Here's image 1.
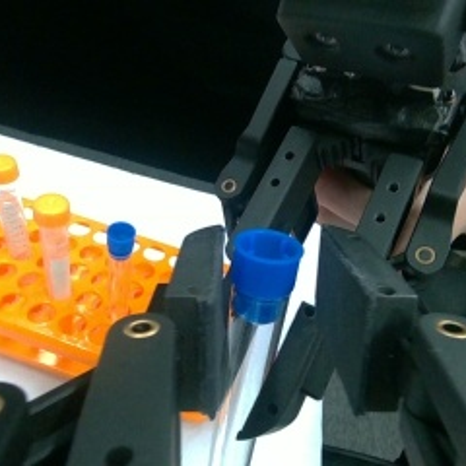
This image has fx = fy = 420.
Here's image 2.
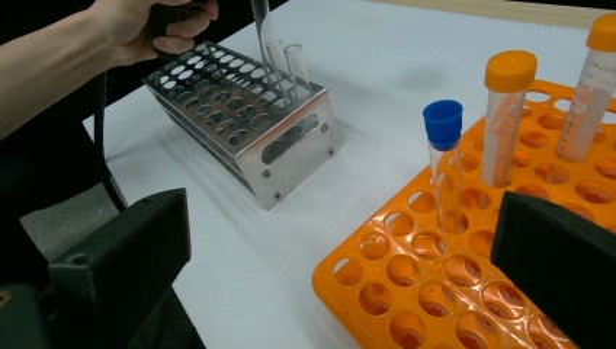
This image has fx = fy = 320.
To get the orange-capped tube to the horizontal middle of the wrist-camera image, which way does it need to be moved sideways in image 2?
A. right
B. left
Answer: B
